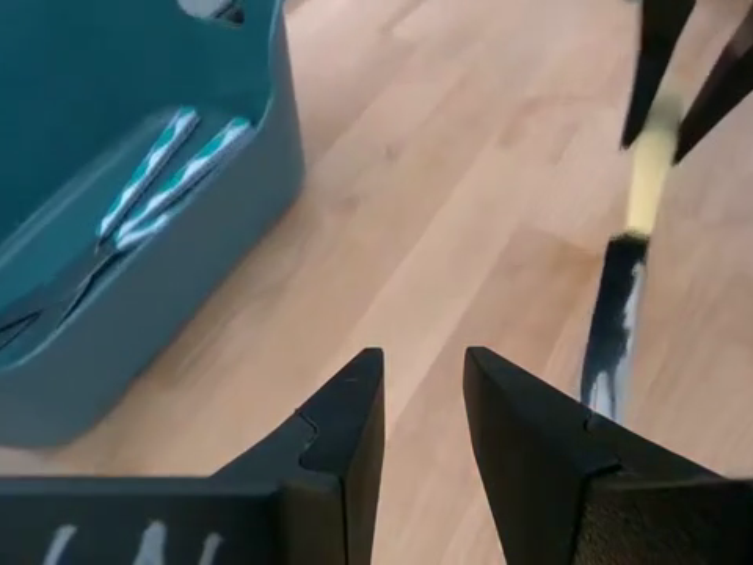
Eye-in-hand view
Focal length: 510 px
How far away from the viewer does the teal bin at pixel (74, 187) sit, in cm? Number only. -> 35.6
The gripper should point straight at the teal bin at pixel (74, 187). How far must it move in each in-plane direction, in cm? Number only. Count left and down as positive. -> (22.3, 0.0)
